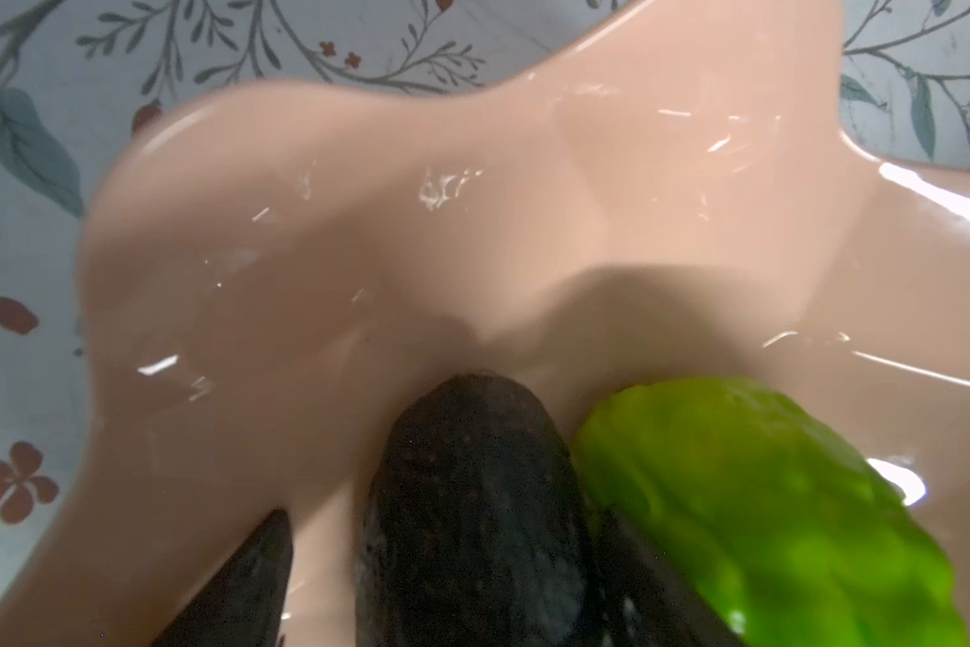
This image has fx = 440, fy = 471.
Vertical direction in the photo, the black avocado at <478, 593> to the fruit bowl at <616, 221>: up.
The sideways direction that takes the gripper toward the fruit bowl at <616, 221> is right.
